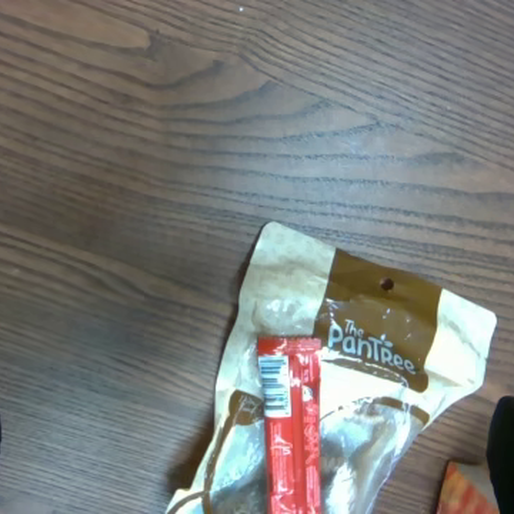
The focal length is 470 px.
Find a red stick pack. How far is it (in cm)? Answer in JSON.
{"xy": [287, 354], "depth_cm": 24.4}
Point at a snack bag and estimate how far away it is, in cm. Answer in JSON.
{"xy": [404, 334], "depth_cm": 25.7}
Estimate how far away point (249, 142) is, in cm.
25.5
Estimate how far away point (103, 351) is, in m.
0.269
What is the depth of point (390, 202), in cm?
26.5
